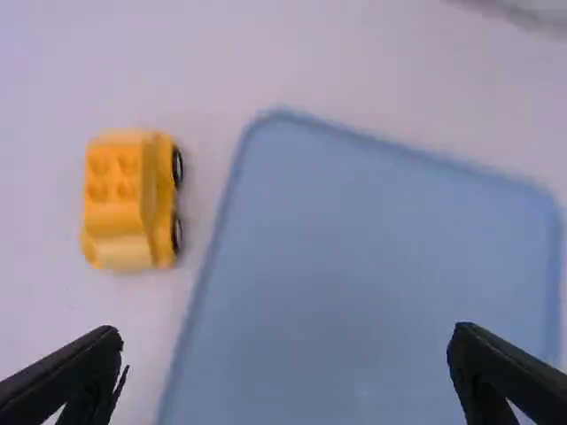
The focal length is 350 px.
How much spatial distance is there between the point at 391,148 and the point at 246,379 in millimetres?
212

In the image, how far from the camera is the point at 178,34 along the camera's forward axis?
0.294 m

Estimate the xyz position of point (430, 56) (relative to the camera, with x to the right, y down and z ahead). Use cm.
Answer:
(13.6, -15.0, 32.3)

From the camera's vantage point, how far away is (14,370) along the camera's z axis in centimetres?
22.4

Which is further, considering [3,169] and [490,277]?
[490,277]

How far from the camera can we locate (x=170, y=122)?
0.275 metres

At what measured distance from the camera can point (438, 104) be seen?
0.311 metres

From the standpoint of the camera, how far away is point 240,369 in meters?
0.236

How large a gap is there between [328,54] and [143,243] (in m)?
0.225

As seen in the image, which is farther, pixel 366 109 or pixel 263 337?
pixel 366 109

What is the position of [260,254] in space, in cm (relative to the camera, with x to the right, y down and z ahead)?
(-1.8, 2.8, 25.8)

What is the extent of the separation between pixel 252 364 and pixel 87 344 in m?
0.175

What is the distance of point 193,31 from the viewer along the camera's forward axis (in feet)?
0.972

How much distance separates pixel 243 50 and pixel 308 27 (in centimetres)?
6.6

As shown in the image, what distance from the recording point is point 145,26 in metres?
0.291

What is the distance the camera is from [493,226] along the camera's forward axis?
11.45 inches

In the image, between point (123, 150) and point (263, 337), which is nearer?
point (123, 150)

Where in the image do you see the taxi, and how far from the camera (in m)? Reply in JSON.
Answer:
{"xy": [129, 200], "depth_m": 0.207}
